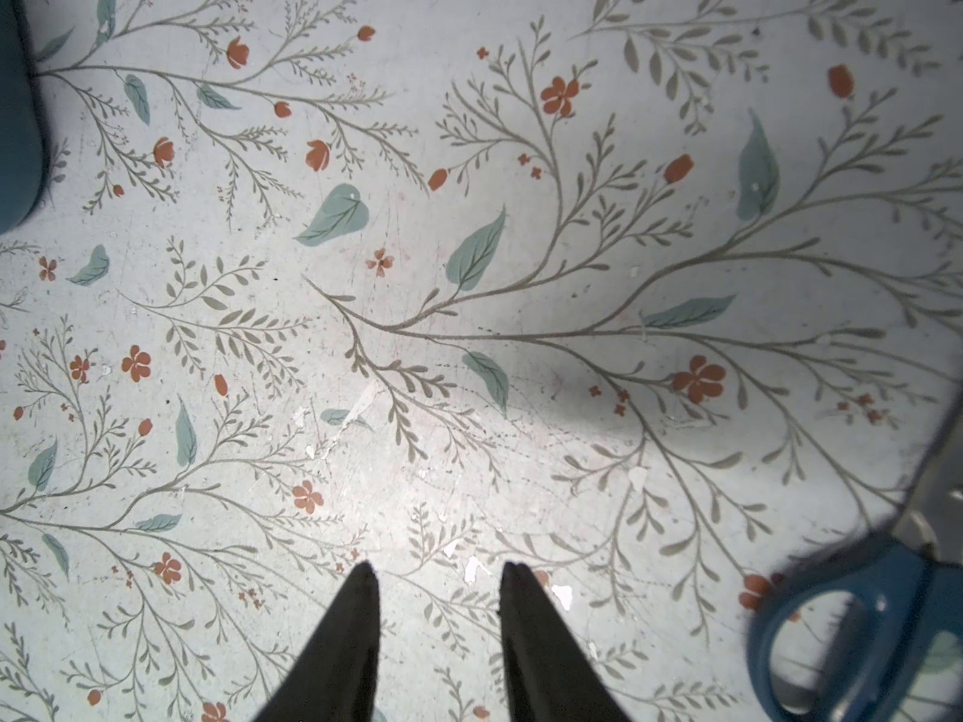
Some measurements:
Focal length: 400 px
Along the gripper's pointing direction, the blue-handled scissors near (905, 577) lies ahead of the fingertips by 0.9 inches.
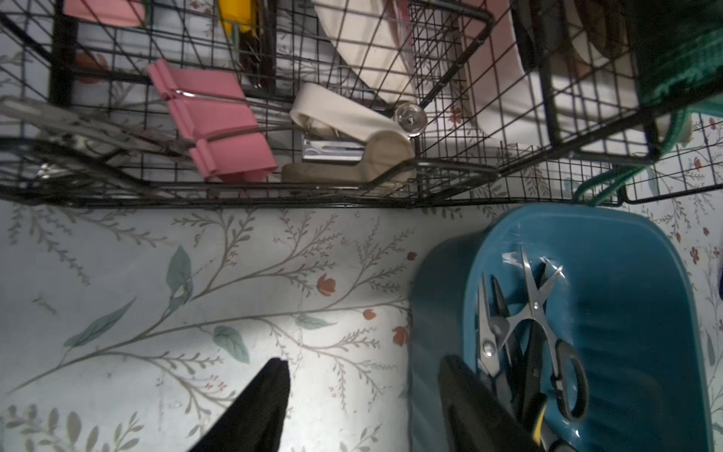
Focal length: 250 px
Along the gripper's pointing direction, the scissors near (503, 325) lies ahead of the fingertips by 2.3 inches.
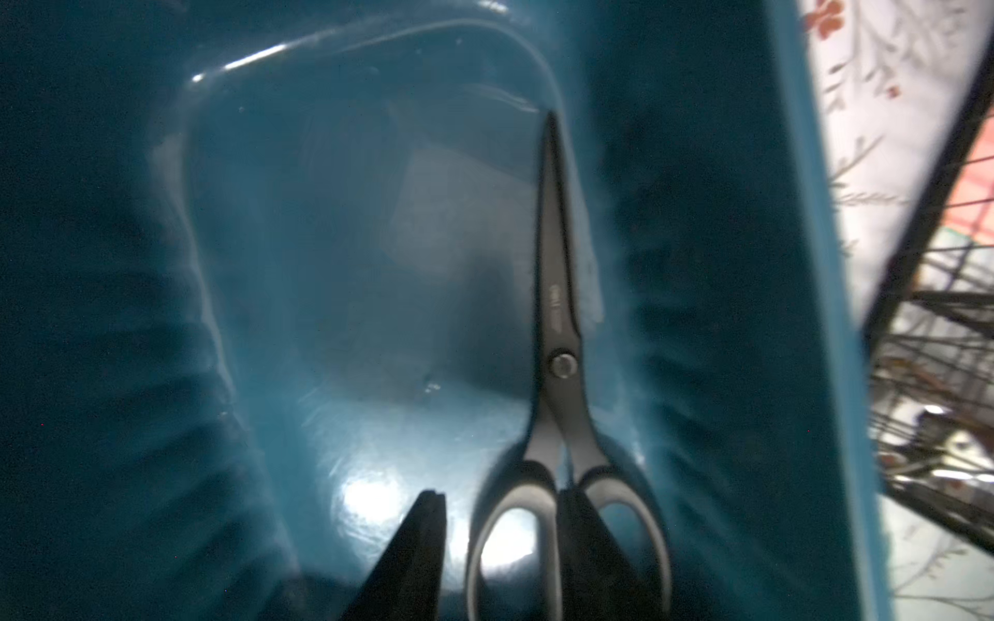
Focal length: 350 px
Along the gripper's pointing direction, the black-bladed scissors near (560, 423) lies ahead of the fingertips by 1.0 inches.
